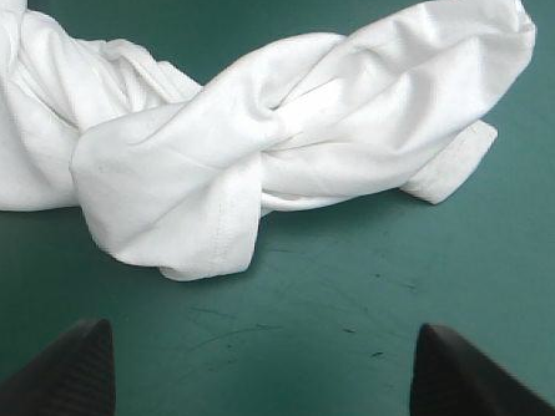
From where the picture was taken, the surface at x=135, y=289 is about 13 in away.
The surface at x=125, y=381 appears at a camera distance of 13 in.
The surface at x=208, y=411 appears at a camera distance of 13 in.
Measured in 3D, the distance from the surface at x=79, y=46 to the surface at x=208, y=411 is 9 in.
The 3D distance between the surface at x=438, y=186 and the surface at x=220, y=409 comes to 7 in.
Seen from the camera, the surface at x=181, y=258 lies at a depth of 13 in.
